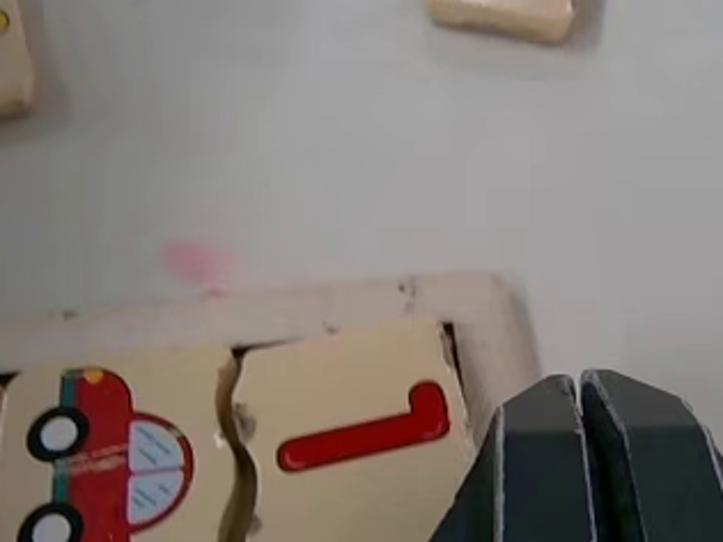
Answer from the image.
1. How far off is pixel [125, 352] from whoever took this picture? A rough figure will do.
12 cm.
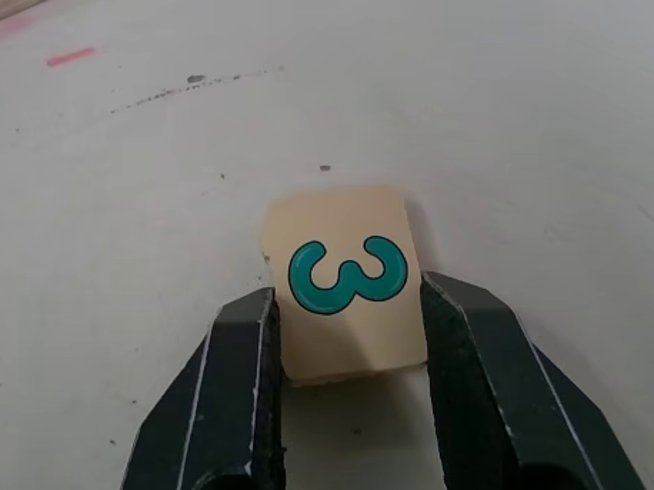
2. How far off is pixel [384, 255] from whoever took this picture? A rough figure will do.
10 cm.
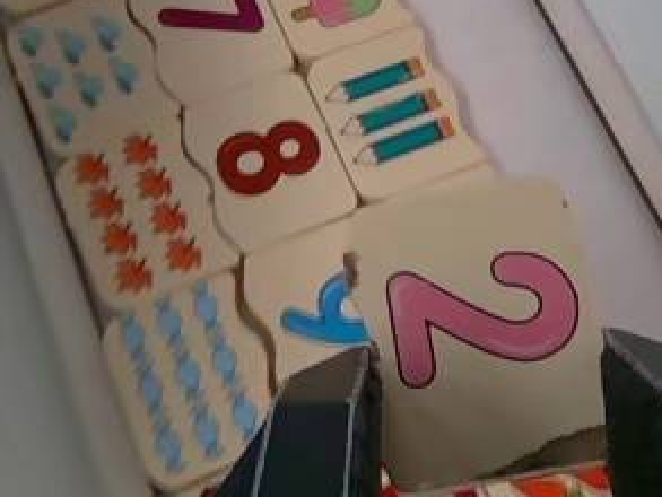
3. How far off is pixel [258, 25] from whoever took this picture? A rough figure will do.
20 cm.
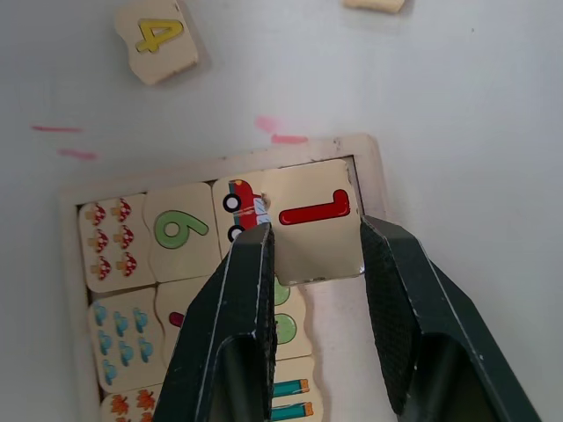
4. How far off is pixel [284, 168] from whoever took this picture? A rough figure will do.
14 cm.
